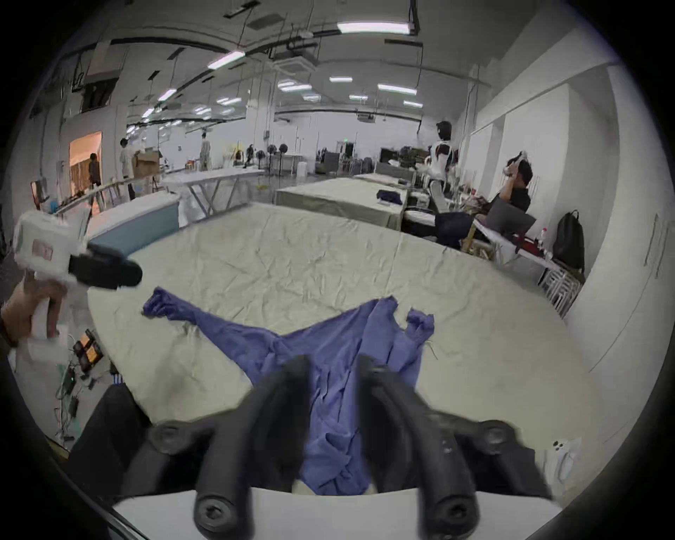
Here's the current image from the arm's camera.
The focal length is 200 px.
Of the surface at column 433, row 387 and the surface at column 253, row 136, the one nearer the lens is the surface at column 433, row 387.
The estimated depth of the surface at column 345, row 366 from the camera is 0.369 meters.
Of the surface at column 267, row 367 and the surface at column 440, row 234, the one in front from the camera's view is the surface at column 267, row 367.
